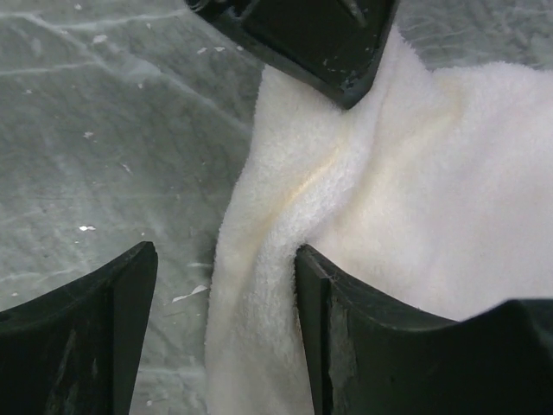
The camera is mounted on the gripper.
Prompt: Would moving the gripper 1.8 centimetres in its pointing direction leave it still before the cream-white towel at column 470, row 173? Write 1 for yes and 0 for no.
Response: 1

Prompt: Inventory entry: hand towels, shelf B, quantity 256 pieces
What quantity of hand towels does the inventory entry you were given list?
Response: 256 pieces

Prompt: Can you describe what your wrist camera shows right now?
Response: A pale, fluffy cloth lies bunched and folded on a grey-green surface with light, marble-like streaks. Black gripper parts come in from the top and bottom of the view, close to the cloth.

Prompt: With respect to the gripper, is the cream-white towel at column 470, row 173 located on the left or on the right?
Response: right

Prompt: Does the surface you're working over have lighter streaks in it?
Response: Yes, it does.

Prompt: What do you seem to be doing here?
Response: I seem to be handling a soft cloth, perhaps to grasp or fold it.

